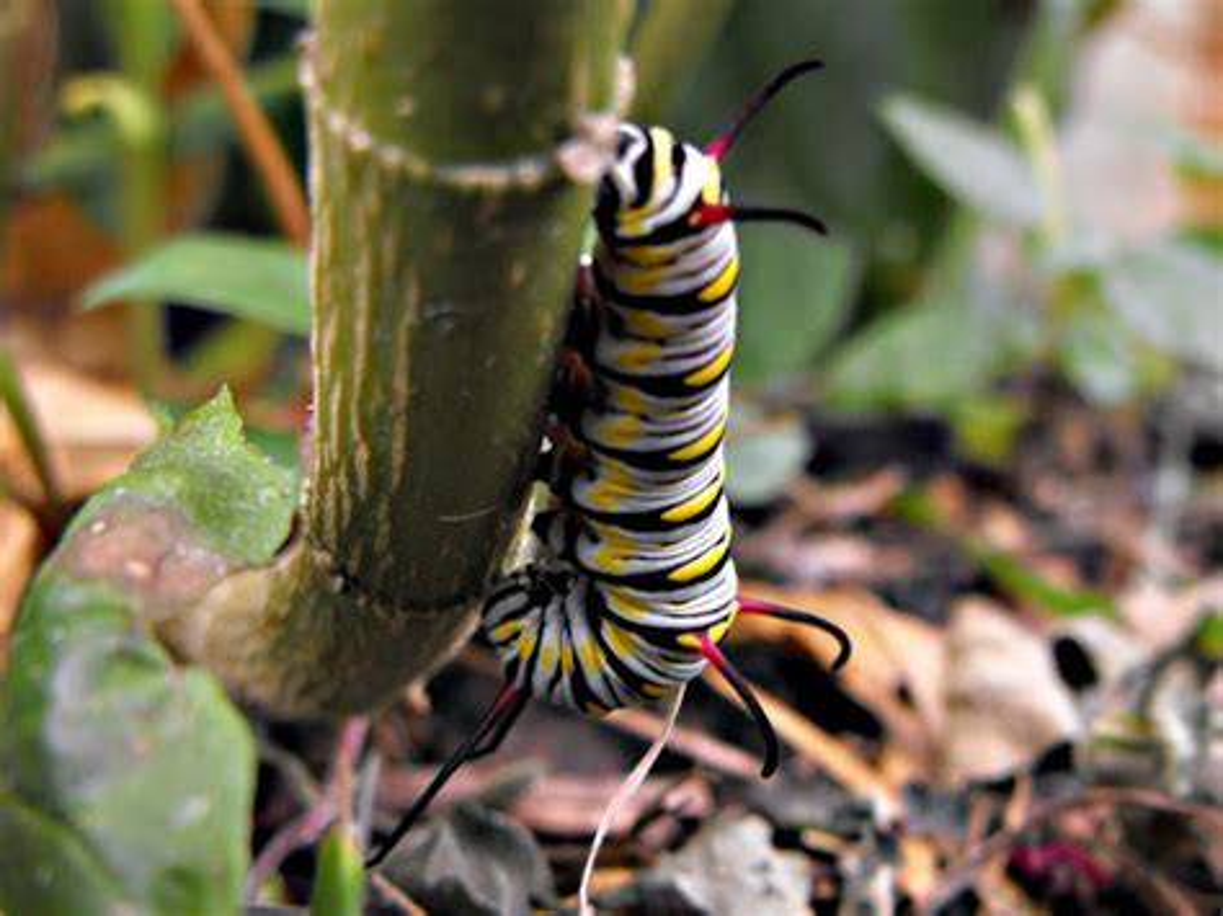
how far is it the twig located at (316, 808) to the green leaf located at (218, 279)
Approx. 0.054 meters

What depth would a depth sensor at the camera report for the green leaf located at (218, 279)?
Approx. 0.204 meters

